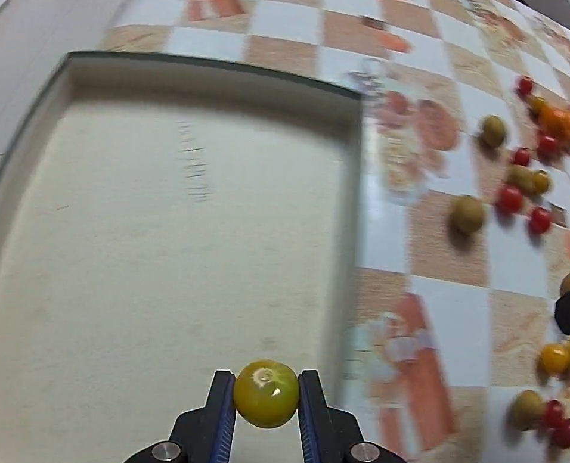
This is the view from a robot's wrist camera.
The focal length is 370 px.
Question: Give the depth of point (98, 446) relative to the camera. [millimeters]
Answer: 149 mm

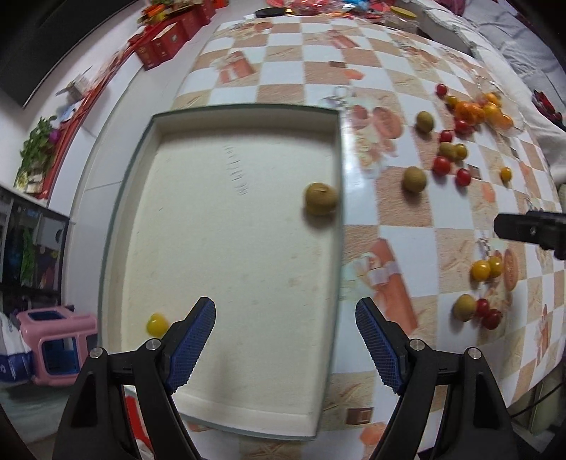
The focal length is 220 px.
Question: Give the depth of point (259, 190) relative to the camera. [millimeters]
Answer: 194 mm

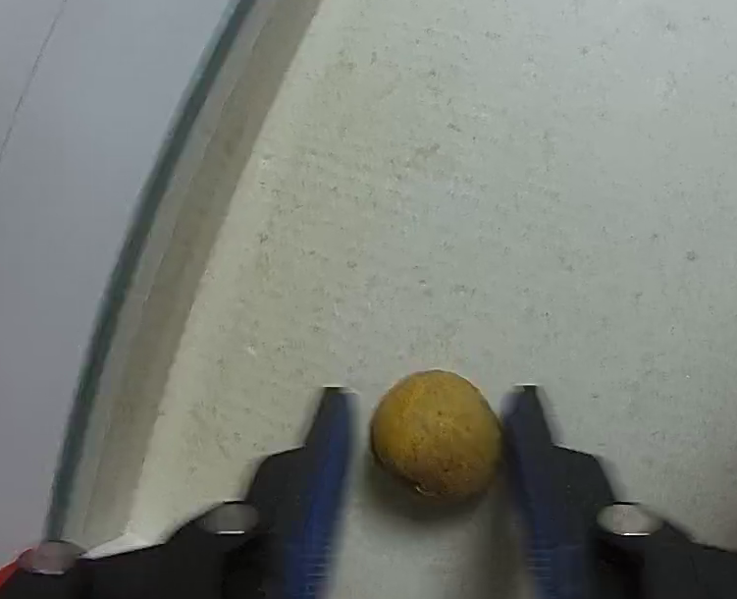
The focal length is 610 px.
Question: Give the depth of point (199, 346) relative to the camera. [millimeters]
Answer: 142 mm

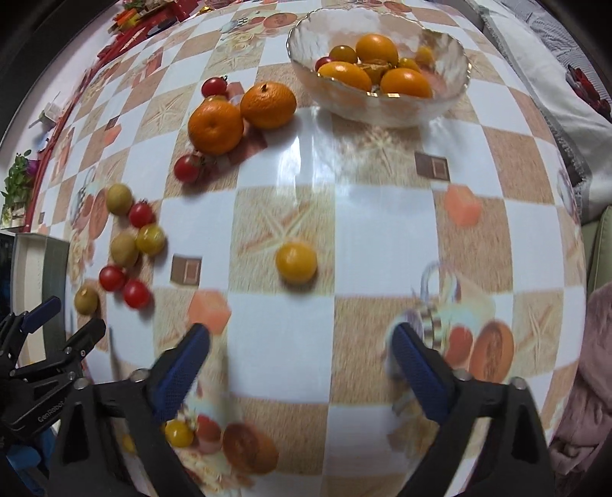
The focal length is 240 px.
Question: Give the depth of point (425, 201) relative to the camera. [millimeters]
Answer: 127 mm

